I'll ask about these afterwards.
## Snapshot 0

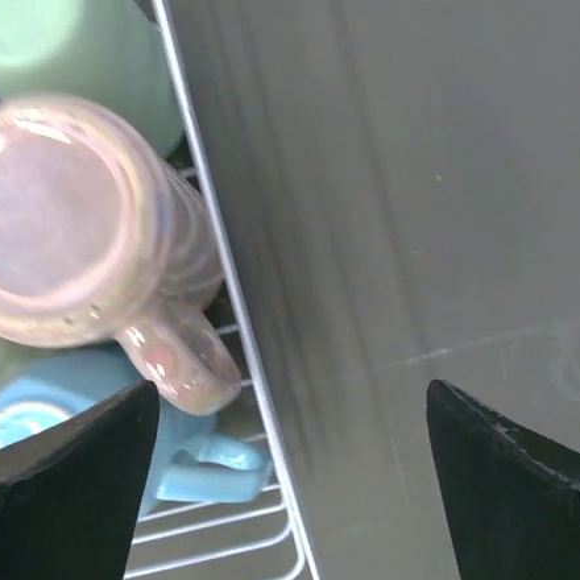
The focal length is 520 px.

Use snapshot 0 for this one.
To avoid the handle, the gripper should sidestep right.
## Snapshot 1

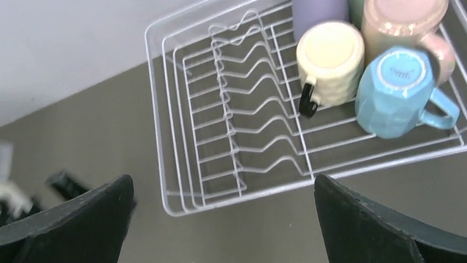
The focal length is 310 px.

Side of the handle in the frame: right.
